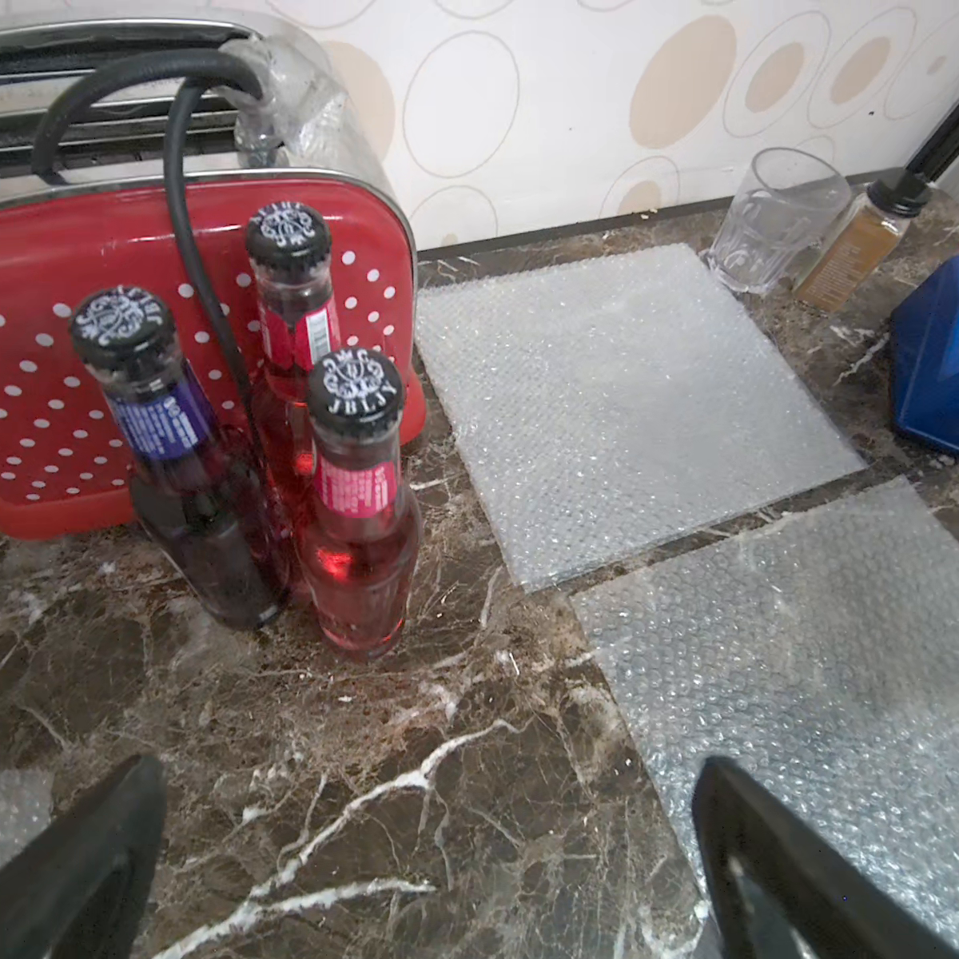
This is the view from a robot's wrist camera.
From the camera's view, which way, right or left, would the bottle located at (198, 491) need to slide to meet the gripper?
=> right
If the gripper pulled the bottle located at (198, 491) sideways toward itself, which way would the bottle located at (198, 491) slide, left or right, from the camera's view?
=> right
